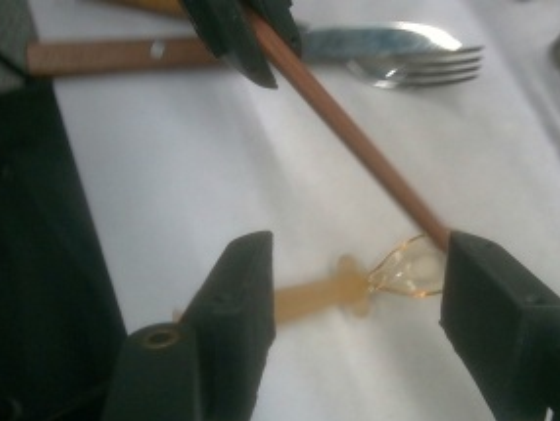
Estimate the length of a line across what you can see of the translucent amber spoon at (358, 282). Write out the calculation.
Actual span ≈ 2.5 cm
Endpoints: (352, 257), (366, 312)
Span in the image = √((366 - 352)² + (312 - 257)²) = 57 px
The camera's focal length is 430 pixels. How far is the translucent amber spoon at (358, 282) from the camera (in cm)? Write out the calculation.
Depth = focal length · actual span / span in the image = 430 · 2.5 / 57 = 18.9 cm
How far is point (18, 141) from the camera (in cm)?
28.2
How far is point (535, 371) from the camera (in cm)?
7.1
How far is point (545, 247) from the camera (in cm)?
19.9
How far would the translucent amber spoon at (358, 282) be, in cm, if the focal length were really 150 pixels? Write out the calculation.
Depth = focal length · actual span / span in the image = 150 · 2.5 / 57 = 6.6 cm
